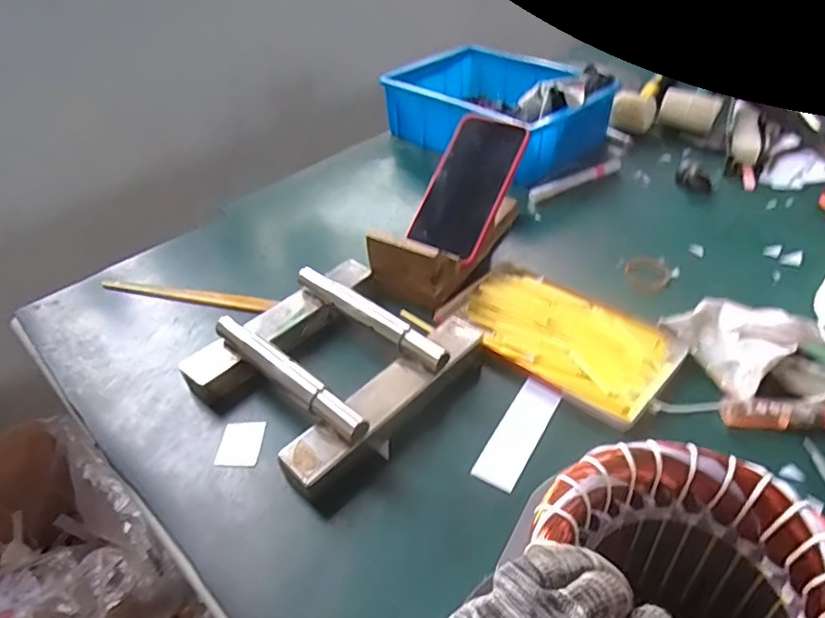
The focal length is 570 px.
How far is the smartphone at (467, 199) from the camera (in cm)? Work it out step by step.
Edges: (500, 120), (439, 251)
True size across the line of sight ≈ 15.5 cm
Size in pixels = √((500 − 439)² + (251 − 120)²) = 145 px
Depth = focal length × true size ÷ size in pixels = 570 × 15.5 ÷ 145 = 60.9 cm
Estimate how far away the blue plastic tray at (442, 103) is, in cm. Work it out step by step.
Edges: (380, 83), (606, 137)
True size across the line of sight ≈ 34.1 cm
Size in pixels = √((606 − 380)² + (137 − 83)²) = 232 px
Depth = focal length × true size ÷ size in pixels = 570 × 34.1 ÷ 232 = 83.8 cm
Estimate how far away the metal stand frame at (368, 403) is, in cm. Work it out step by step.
Edges: (469, 322), (307, 498)
True size across the line of sight ≈ 20.7 cm
Size in pixels = √((469 − 307)² + (498 − 322)²) = 239 px
Depth = focal length × true size ÷ size in pixels = 570 × 20.7 ÷ 239 = 49.4 cm
